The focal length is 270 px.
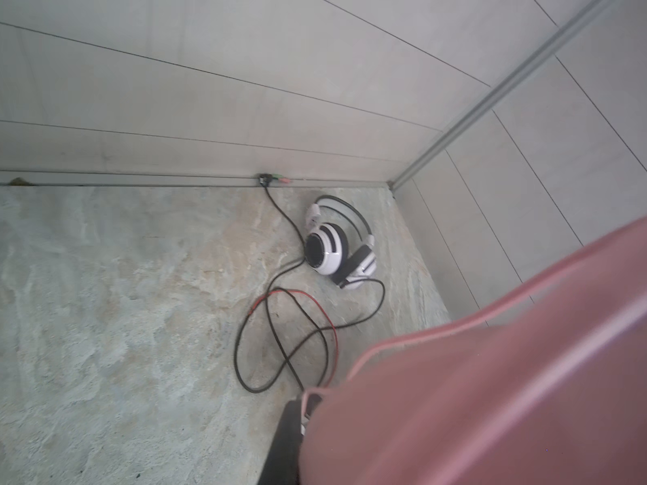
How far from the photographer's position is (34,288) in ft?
1.056

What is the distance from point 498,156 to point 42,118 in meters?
0.907

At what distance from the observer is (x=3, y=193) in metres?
0.348

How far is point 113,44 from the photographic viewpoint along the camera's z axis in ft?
1.044

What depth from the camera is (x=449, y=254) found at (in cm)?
85.0

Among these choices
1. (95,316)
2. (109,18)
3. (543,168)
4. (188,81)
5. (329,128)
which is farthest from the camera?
(543,168)

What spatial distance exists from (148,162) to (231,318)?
0.308 metres

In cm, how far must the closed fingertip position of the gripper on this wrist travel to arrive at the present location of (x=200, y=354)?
37.1

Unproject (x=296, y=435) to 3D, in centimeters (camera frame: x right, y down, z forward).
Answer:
(-0.8, 5.1, 7.4)

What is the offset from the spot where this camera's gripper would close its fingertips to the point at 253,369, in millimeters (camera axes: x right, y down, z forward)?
(-108, 141, 339)

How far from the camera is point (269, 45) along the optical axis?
0.402 meters

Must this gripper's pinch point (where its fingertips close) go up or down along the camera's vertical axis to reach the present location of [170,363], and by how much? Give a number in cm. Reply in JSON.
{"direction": "down", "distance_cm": 10.9}

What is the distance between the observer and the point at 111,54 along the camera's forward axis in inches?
12.83

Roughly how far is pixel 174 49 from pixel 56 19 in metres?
0.116

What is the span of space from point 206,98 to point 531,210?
74.1cm

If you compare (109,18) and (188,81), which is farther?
(188,81)

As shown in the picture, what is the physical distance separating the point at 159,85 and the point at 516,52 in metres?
0.706

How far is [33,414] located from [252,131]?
1.632 feet

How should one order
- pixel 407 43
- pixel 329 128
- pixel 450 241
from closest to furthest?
pixel 407 43 → pixel 329 128 → pixel 450 241

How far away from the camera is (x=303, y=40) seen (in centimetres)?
41.8

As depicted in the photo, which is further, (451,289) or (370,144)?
(451,289)

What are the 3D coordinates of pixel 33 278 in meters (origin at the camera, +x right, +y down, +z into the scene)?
(-0.386, 0.044, 0.325)

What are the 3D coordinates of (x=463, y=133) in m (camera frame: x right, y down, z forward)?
(0.375, -0.273, 0.793)

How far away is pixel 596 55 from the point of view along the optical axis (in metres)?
0.601

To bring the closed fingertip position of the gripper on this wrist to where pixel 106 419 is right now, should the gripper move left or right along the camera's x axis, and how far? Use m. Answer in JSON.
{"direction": "left", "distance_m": 0.262}

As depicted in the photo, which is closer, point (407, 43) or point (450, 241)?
point (407, 43)

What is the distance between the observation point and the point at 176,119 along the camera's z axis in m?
0.436
